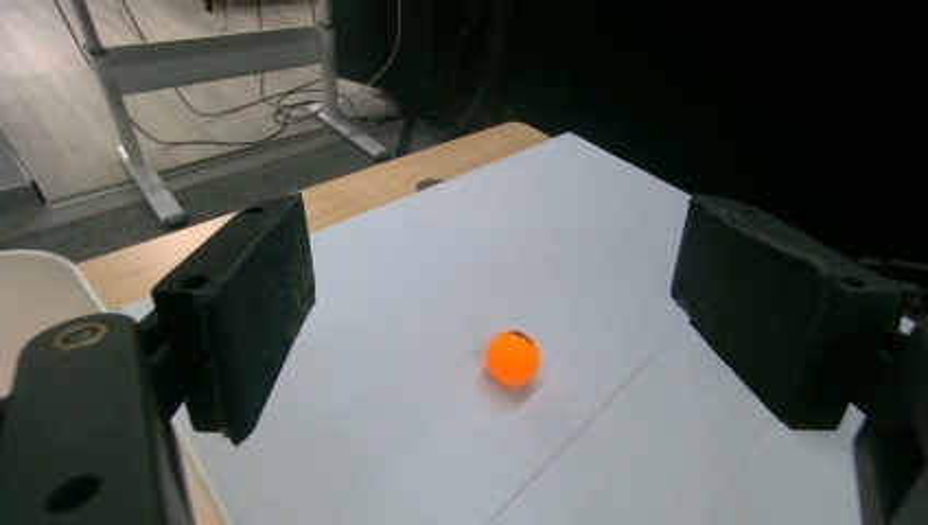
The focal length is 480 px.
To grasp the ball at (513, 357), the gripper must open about 38 mm.
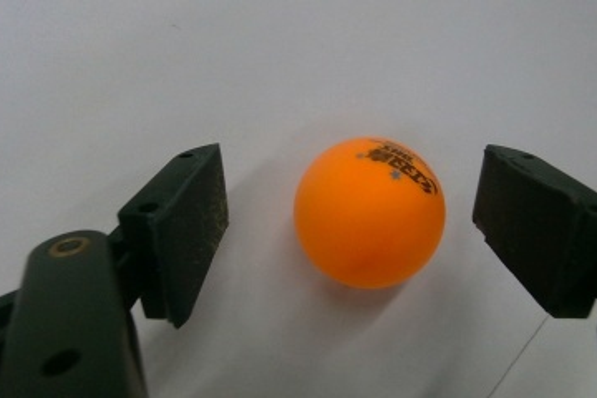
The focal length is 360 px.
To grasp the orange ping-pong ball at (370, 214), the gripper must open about 37 mm.
